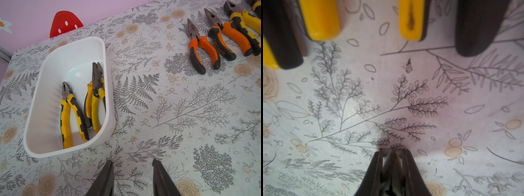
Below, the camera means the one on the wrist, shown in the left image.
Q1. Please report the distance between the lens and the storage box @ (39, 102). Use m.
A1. roughly 0.242m

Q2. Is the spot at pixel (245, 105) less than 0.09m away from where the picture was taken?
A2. no

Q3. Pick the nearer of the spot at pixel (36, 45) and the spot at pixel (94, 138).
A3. the spot at pixel (94, 138)

